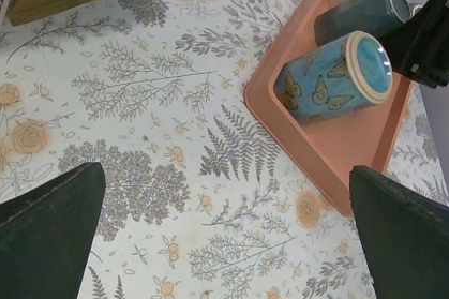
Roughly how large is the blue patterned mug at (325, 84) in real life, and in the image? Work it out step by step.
Physical size ≈ 12.9 cm
Edges: (282, 103), (388, 58)
Size in pixels = √((388 - 282)² + (103 - 58)²) = 115 px
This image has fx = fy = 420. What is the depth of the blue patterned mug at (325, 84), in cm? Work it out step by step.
Depth = focal length × physical size / size in pixels = 420 × 12.9 / 115 = 47.1 cm
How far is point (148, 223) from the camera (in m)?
0.395
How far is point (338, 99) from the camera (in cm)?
45.7
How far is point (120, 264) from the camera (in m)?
0.369
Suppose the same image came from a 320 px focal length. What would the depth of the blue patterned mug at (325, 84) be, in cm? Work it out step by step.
Depth = focal length × physical size / size in pixels = 320 × 12.9 / 115 = 35.9 cm
